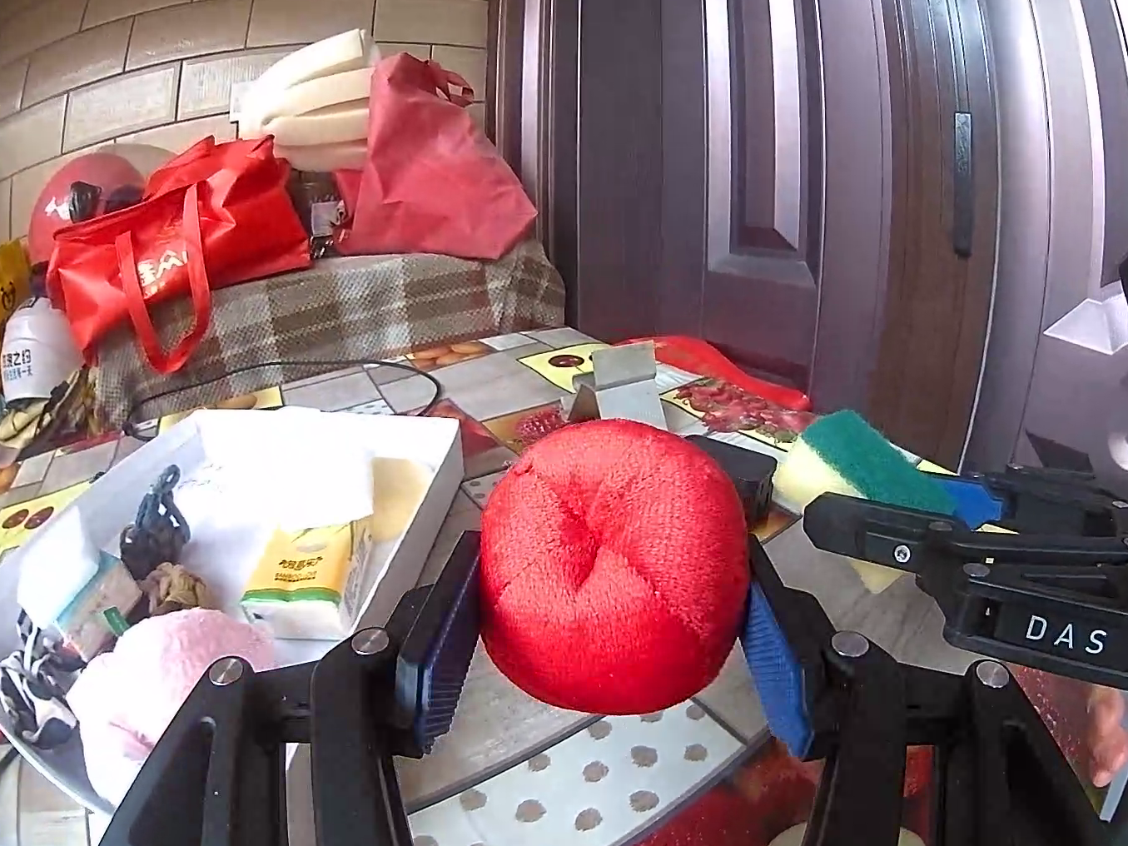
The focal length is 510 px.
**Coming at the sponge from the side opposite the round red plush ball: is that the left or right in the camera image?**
right

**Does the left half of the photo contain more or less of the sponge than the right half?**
less

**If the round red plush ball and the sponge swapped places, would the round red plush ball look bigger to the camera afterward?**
no

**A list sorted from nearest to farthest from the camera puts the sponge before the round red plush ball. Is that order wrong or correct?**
wrong

